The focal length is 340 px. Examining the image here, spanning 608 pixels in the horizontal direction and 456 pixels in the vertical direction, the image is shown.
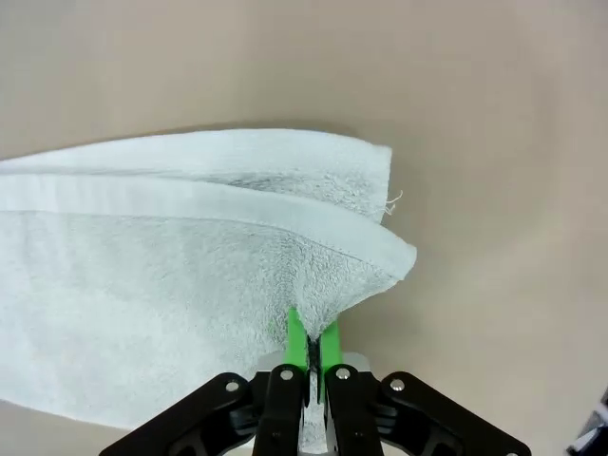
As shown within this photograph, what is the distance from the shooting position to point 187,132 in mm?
134

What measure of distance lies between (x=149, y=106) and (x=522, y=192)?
0.623 ft

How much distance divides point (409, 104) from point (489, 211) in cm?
7.0

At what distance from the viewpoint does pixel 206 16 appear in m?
0.123

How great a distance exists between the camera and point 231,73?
0.134 m

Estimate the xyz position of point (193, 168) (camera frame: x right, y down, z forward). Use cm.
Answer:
(-4.5, -2.6, 13.0)

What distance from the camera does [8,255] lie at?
133mm

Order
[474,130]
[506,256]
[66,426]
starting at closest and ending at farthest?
[474,130], [506,256], [66,426]

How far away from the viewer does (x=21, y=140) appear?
5.06 inches

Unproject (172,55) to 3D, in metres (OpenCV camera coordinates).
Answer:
(-0.058, -0.077, 0.128)

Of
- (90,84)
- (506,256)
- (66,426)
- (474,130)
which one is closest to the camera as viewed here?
(90,84)

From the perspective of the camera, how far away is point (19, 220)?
0.131m

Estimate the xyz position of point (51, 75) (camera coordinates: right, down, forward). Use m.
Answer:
(-0.122, -0.076, 0.121)

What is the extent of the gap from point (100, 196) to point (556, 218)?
24.0 cm

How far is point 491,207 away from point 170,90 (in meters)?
0.164

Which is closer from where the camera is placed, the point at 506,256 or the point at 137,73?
the point at 137,73

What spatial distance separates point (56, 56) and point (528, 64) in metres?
0.235

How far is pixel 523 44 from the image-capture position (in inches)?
5.27

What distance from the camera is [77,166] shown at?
0.131m

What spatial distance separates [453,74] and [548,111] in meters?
0.063

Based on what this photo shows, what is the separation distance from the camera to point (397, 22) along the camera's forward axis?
13.2 cm

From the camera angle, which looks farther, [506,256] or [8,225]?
[506,256]

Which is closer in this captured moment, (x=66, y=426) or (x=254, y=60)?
(x=254, y=60)
